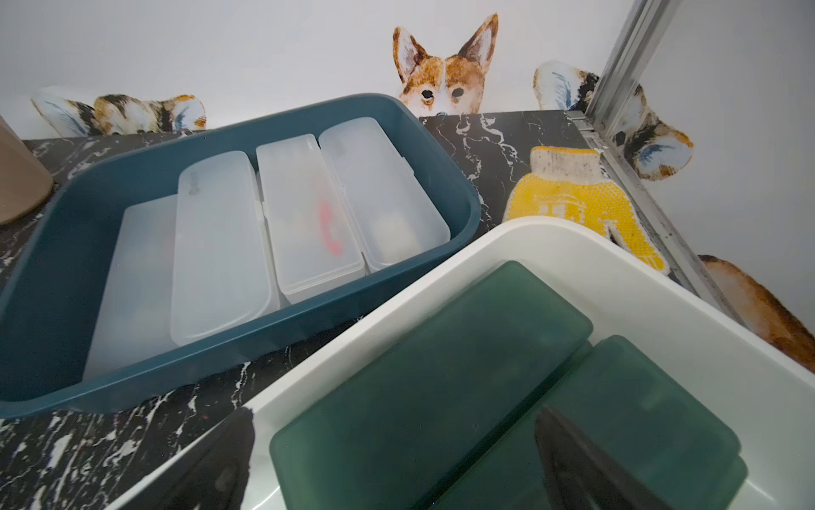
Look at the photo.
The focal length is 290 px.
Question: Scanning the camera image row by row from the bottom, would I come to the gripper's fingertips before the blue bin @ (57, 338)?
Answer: yes

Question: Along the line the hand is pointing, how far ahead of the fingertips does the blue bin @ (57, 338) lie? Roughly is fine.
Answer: approx. 4 inches

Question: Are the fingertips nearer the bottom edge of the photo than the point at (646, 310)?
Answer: yes

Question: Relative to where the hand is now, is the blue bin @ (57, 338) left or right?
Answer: left

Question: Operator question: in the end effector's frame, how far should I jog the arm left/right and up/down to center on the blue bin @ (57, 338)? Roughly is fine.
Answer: 10 inches left, then 2 inches down

